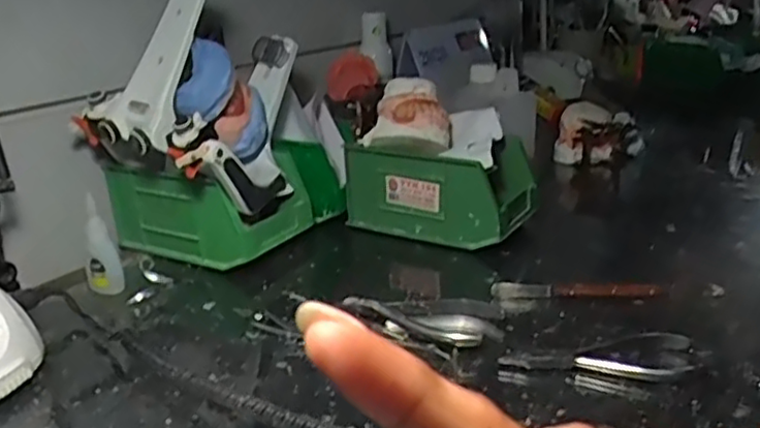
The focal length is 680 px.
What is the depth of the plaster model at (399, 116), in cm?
65.1
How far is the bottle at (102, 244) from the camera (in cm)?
56.4
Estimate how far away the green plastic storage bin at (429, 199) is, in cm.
67.5
